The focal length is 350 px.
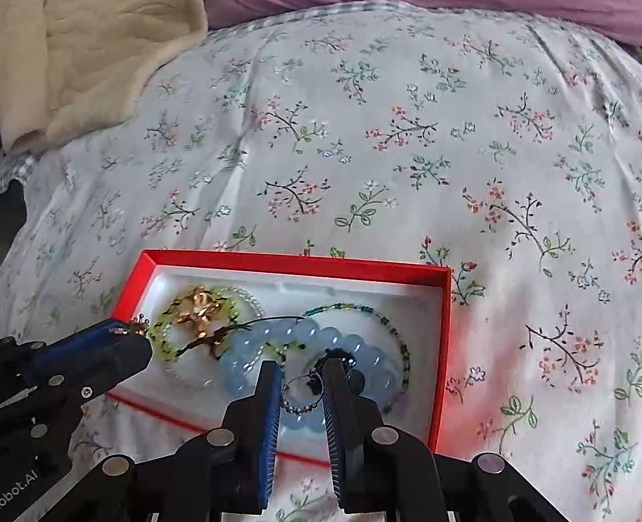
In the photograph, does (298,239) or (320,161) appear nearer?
(298,239)

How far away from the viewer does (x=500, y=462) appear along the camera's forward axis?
0.206ft

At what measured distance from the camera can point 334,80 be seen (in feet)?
0.985

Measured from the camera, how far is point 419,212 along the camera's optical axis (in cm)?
22.9

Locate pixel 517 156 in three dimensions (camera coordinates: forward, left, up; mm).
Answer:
(233, -155, 84)

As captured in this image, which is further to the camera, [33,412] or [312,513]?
[312,513]

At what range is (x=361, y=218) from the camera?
23.8cm

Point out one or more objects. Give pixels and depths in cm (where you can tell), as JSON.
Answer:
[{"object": "tiny gold earring", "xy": [140, 323]}, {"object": "small silver ring earring", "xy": [302, 394]}, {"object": "floral bedspread", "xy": [414, 140], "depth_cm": 26.7}, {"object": "red box", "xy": [439, 349]}]

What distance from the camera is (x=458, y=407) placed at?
160 mm

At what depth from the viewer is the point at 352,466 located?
7.0cm

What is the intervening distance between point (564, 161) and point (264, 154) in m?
0.257

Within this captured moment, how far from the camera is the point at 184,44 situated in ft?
1.464

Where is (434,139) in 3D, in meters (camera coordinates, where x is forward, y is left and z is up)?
(0.262, -0.094, 0.100)

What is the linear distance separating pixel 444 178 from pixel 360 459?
211mm

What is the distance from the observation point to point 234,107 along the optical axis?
32.5 centimetres

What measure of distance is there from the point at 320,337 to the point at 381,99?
0.753 feet

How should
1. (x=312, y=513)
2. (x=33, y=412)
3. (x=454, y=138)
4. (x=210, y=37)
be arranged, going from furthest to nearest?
1. (x=210, y=37)
2. (x=454, y=138)
3. (x=312, y=513)
4. (x=33, y=412)

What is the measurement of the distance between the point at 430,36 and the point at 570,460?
0.383 m
